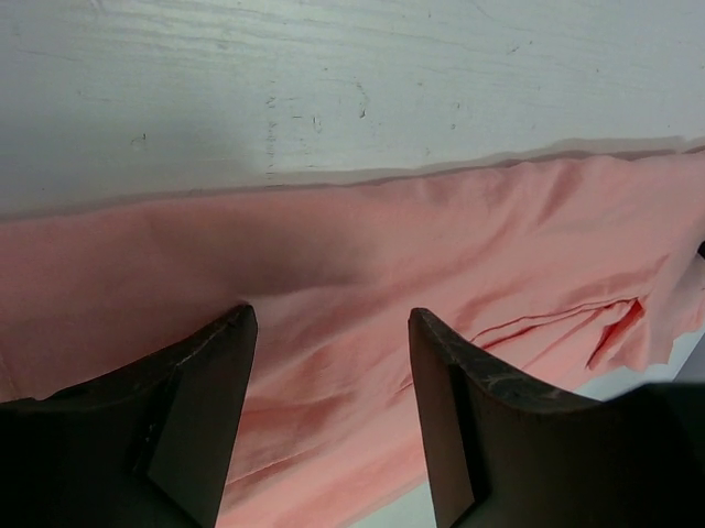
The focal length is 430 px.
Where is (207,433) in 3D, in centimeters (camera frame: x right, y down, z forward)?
(-3.3, 4.0, 10.4)

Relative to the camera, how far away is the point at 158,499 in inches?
3.11

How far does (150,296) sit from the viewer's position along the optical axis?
12.7cm

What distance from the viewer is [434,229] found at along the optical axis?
0.182 meters

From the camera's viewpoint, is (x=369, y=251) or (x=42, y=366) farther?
(x=369, y=251)

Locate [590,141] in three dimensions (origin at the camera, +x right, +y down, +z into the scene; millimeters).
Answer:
(126, -65, 219)

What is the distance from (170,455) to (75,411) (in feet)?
0.107

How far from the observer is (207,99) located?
0.112 metres

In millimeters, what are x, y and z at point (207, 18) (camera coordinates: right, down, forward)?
(-33, -60, 103)

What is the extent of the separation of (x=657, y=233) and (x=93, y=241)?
0.368 meters

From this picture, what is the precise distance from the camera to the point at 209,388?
0.346 ft

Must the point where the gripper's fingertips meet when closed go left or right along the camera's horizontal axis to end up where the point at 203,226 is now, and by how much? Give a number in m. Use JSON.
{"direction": "left", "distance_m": 0.036}

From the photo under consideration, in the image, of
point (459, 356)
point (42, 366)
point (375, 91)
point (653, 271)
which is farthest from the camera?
point (653, 271)

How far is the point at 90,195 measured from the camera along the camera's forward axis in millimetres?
107

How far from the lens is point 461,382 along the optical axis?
0.280ft

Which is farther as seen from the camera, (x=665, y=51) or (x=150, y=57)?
(x=665, y=51)

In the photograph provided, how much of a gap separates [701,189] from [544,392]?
13.72 inches

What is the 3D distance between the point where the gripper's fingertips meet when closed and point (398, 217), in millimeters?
48

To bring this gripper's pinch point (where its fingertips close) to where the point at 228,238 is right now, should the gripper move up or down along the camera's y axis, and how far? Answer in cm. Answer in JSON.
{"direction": "up", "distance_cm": 2.6}

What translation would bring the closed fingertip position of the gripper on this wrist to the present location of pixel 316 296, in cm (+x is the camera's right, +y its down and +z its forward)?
(-0.5, -0.6, 1.5)

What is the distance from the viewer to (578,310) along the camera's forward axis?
12.27 inches

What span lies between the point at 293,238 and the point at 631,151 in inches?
8.60

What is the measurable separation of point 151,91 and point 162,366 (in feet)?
0.215

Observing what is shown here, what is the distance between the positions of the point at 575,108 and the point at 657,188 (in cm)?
13.2

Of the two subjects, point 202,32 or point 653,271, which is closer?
point 202,32

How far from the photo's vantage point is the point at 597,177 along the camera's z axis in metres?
0.233

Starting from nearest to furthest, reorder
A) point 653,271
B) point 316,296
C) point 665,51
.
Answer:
point 316,296 < point 665,51 < point 653,271
